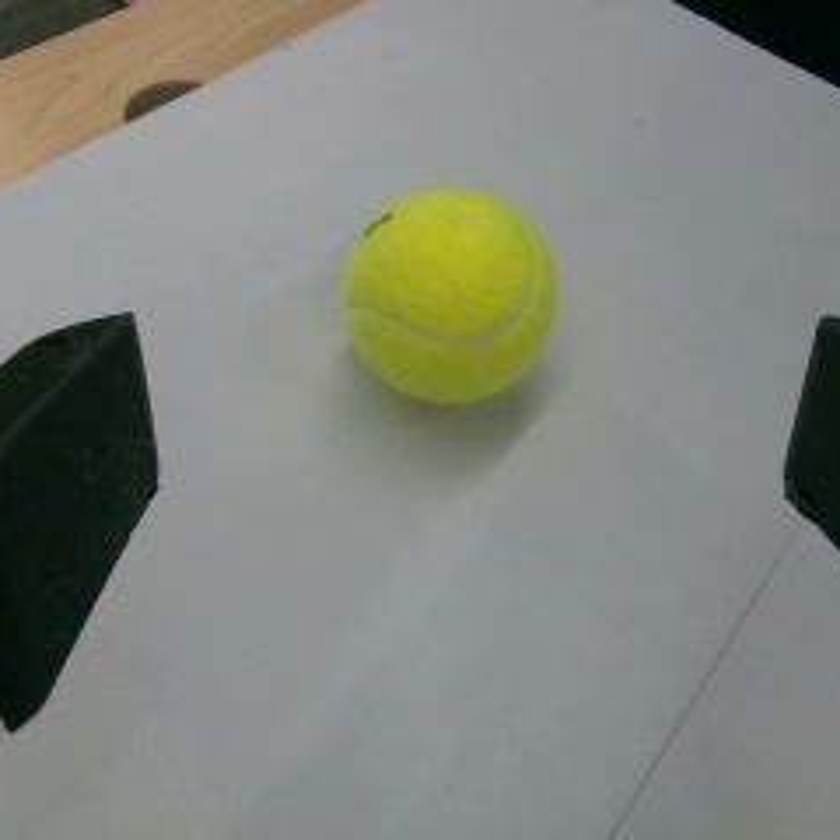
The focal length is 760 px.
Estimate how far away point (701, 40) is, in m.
0.40
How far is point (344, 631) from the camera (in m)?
0.21
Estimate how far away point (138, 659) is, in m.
0.20
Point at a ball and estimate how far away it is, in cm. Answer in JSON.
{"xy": [453, 295], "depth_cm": 20.7}
